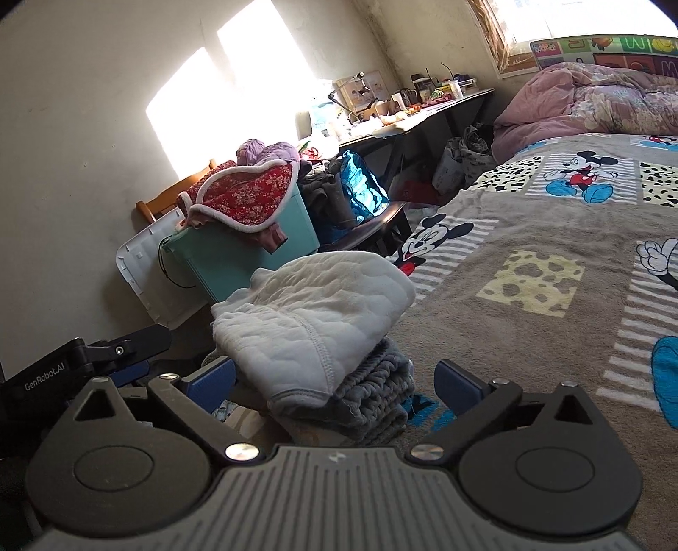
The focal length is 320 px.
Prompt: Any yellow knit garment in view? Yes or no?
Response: No.

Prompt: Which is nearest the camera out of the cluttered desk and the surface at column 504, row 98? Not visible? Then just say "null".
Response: The cluttered desk.

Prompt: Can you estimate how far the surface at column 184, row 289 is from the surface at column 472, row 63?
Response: 190.9 cm.

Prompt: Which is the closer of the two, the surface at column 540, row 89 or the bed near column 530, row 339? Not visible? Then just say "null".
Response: The bed near column 530, row 339.

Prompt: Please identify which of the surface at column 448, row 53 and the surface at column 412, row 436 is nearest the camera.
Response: The surface at column 412, row 436.

